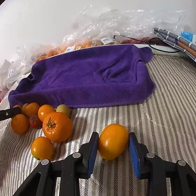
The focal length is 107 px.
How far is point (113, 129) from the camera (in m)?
0.107
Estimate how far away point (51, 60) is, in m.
0.314
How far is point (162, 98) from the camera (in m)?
0.168
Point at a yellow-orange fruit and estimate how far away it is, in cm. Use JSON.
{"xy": [113, 142], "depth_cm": 9.9}
